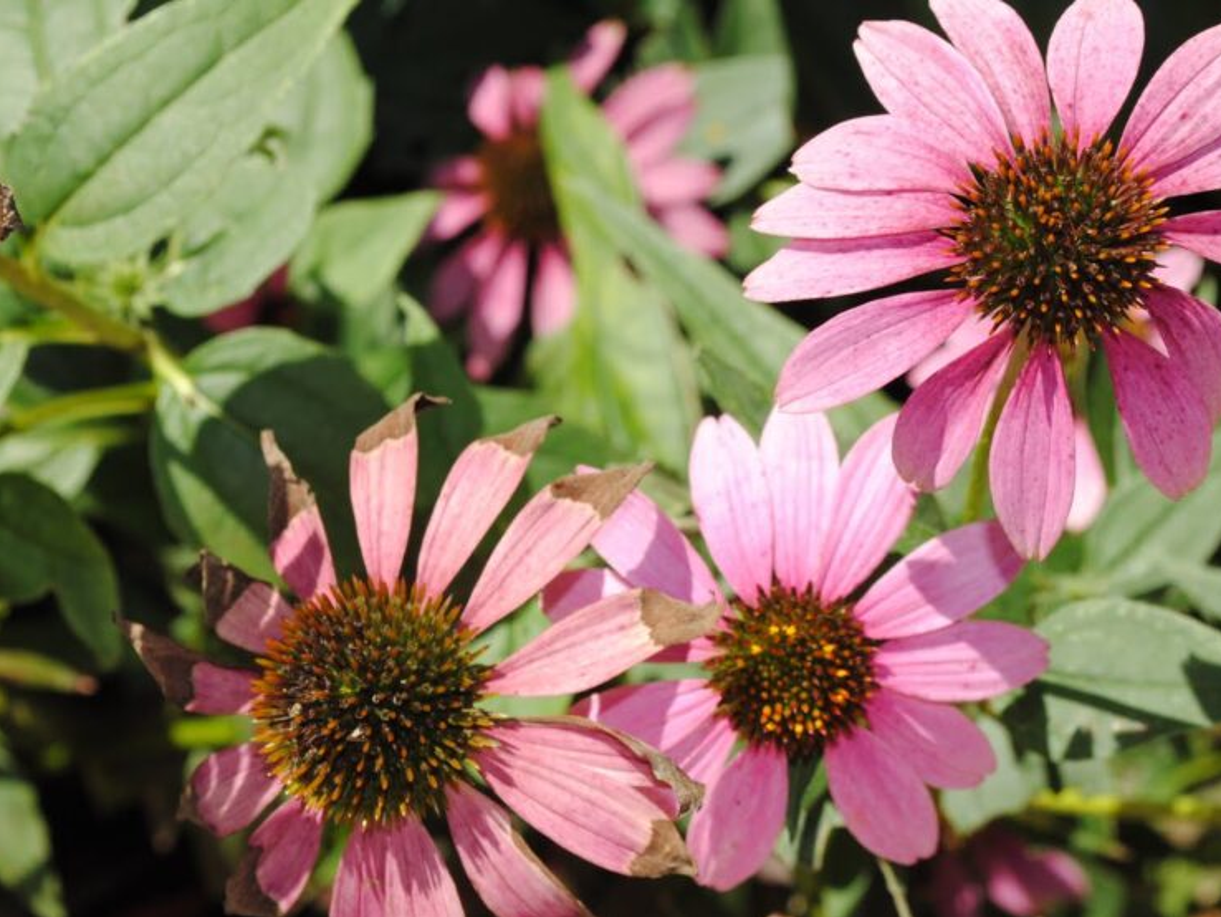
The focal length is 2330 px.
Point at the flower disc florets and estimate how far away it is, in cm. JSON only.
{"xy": [371, 702], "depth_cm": 31.0}
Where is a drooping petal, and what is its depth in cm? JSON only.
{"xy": [866, 350], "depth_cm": 29.0}
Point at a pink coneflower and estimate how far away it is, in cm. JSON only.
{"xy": [426, 719], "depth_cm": 31.2}
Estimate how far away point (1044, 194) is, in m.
0.298
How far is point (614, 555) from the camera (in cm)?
30.7
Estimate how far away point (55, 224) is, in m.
0.329
